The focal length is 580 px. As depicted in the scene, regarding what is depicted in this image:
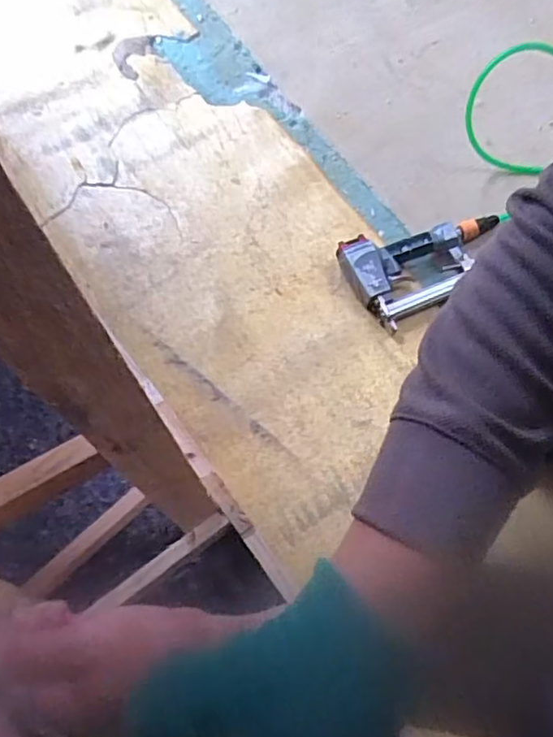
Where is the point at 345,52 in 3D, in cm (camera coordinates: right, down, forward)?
(12.6, -54.8, 98.7)

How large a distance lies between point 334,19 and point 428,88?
224mm

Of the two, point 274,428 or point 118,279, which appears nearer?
point 274,428

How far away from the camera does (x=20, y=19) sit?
1.051 m

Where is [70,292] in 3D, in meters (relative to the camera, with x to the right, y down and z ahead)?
(-0.085, -0.032, 0.252)

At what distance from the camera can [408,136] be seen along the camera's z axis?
90.3cm

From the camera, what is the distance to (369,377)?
75.6 centimetres

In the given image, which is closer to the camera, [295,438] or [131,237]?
[295,438]

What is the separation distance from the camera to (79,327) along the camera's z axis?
271 mm

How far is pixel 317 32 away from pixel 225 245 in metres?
0.448

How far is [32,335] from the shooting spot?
255 mm

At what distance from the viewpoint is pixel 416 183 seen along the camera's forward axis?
2.846ft

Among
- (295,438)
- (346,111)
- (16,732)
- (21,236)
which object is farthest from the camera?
(346,111)

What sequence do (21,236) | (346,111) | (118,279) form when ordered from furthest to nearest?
(346,111)
(118,279)
(21,236)

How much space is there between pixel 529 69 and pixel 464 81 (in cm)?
10.5

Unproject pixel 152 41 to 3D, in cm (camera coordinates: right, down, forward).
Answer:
(-21.2, -57.8, 104.1)

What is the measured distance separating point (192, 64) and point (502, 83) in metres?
0.529

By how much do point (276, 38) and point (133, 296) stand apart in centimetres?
54.9

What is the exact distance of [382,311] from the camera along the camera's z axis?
0.771 m

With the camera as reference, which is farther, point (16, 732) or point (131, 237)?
point (131, 237)

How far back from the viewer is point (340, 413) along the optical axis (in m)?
0.738

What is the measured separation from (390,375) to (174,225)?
0.399 meters

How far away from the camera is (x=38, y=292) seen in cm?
24.1
